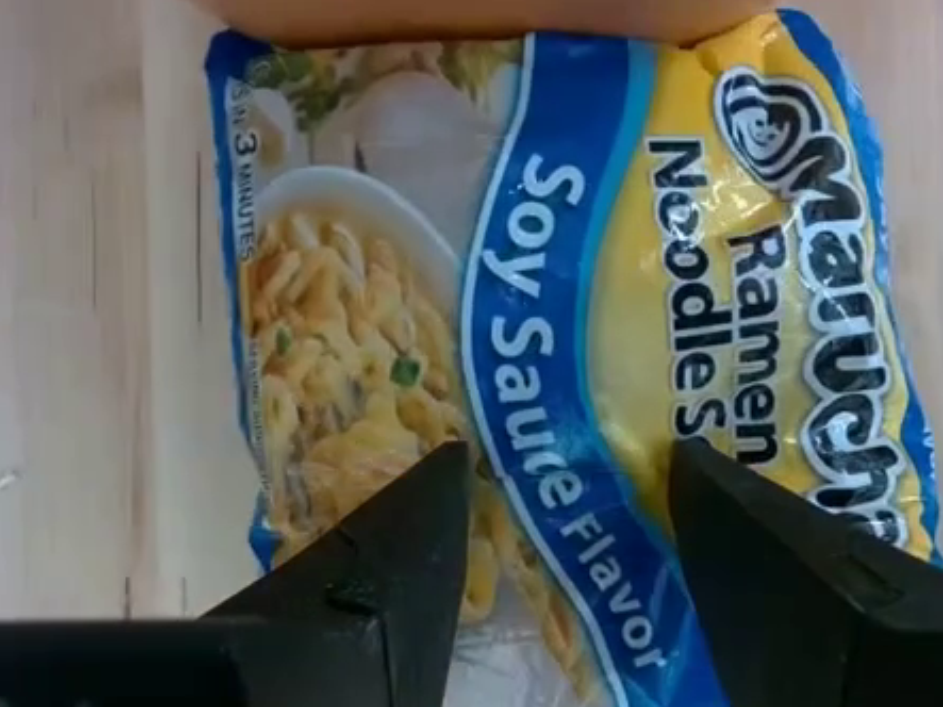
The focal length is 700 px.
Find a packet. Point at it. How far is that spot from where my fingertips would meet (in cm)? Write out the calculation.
Where the fingertips would meet: at (588, 476), depth ≈ 10.9 cm
Packet: at (556, 245), depth ≈ 9.7 cm
Ahead = object depth - fingertip depth = 9.7 - 10.9 = -1.2 cm
Right of the fingertips ≈ -0.6 cm
Down from the fingertips ≈ -3.4 cm
Distance = sqrt(ahead^2 + right^2 + down^2) = sqrt((-1.2)^2 + (-0.6)^2 + (-3.4)^2) = 3.7 cm
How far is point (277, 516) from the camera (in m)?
0.104
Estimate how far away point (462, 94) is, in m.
0.099
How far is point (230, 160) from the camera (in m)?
0.107
